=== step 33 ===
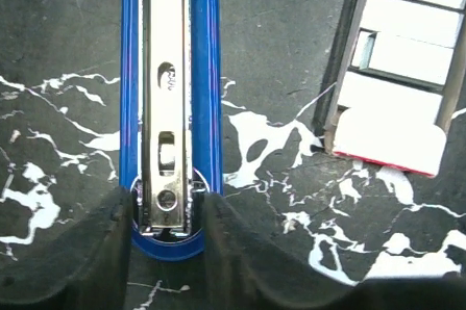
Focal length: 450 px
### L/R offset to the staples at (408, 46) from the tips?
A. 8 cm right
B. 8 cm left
A.

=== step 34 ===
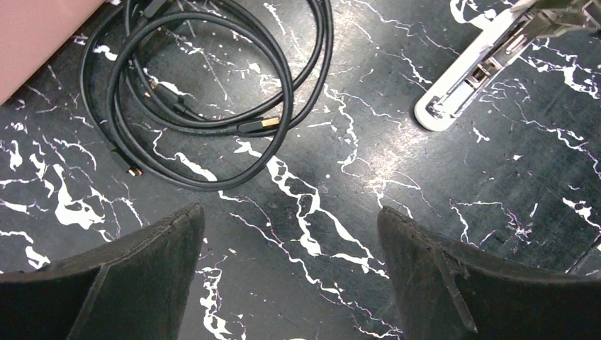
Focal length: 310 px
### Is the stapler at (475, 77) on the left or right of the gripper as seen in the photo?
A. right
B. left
A.

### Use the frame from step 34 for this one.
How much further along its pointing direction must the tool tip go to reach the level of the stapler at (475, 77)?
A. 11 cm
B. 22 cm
A.

